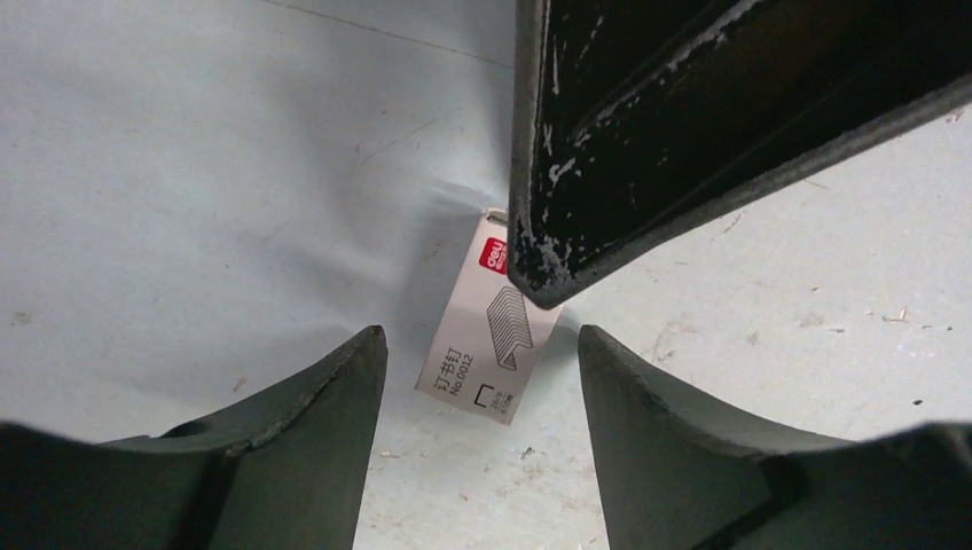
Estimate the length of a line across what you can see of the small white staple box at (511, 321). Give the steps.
Actual span ≈ 3.0 cm
Edge pixels: (451, 298), (549, 336)
Span in pixels = √((549 - 451)² + (336 - 298)²) = 105 px
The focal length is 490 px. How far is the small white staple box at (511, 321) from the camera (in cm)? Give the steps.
Distance from the camera = focal length · actual span / span in pixels = 490 · 3.0 / 105 = 14.0 cm
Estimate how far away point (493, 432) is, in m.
0.161
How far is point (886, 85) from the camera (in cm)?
6.2
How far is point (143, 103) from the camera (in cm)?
14.8
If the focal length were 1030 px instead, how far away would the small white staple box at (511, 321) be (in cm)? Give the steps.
Distance from the camera = focal length · actual span / span in pixels = 1030 · 3.0 / 105 = 29.4 cm
